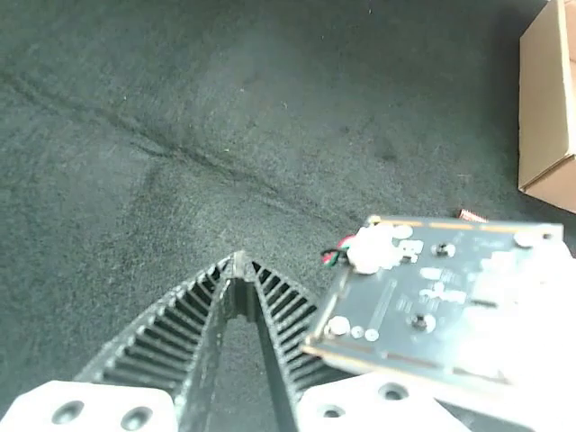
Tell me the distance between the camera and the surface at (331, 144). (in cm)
22.7 centimeters
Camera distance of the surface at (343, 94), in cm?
24.7 centimeters
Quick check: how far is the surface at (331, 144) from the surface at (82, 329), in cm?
15.0 centimeters
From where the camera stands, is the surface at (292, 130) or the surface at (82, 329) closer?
The surface at (82, 329)
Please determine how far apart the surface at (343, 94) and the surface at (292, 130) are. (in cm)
4.6 centimeters
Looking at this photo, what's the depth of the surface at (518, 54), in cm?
30.8 centimeters
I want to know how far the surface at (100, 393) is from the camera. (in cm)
7.1 centimeters
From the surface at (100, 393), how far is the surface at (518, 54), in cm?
35.1 centimeters
